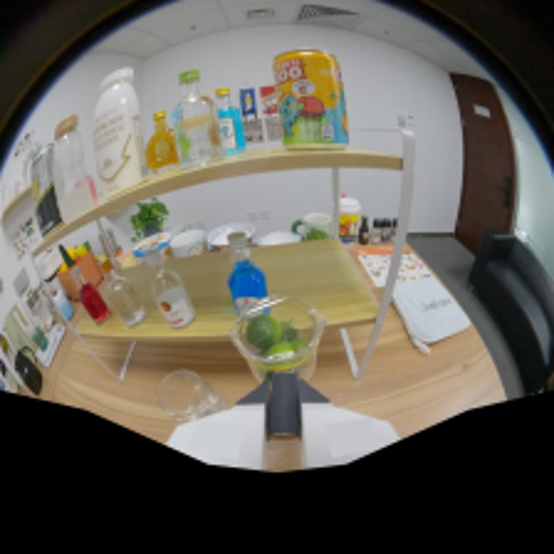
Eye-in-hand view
Operator: Give me the depth of point (211,223).
A: 205 centimeters B: 332 centimeters C: 127 centimeters D: 536 centimeters
Robot: A
Operator: Give me the depth of point (382,139).
A: 157 centimeters B: 306 centimeters
Robot: A
Operator: Give me the depth of point (218,226).
A: 207 centimeters B: 374 centimeters C: 114 centimeters
Robot: A
Operator: Give me the depth of point (127,357).
A: 38 centimeters B: 109 centimeters C: 64 centimeters
Robot: A
Operator: Give me the depth of point (199,359).
A: 38 centimeters B: 26 centimeters
Robot: A
Operator: Give me the depth of point (196,369).
A: 73 centimeters B: 36 centimeters C: 290 centimeters D: 145 centimeters
Robot: B
